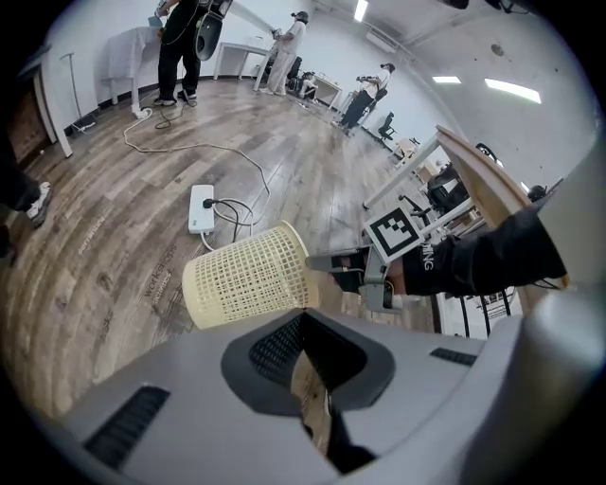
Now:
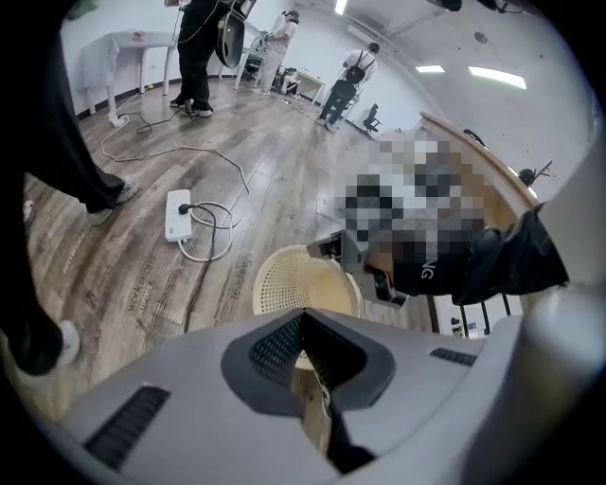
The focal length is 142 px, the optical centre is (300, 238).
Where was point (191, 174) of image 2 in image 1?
[215, 171]
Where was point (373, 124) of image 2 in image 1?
[388, 132]
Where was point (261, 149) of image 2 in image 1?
[281, 151]
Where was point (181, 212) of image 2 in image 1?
[205, 206]
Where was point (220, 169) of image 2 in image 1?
[242, 168]
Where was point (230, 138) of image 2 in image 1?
[251, 139]
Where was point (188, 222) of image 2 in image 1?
[211, 216]
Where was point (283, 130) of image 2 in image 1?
[301, 134]
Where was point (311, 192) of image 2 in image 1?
[327, 197]
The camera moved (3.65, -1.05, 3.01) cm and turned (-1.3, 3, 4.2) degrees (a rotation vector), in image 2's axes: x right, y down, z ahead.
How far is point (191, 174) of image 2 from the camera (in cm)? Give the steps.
Match in image 1: (215, 171)
Lens distortion: too large to triangulate
Depth ≈ 54.1 cm
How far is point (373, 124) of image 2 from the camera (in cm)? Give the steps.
Match in image 1: (388, 132)
Lens distortion: too large to triangulate
Depth ≈ 397.7 cm
